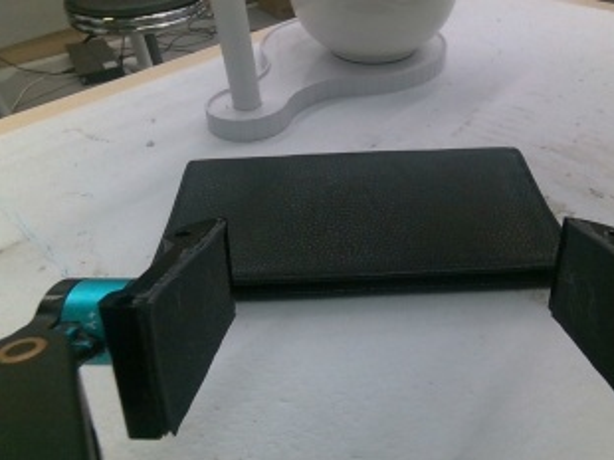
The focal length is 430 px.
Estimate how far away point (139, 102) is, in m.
0.339
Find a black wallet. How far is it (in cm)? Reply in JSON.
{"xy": [361, 223], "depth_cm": 20.7}
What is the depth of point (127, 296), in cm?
7.0
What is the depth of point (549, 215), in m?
0.211
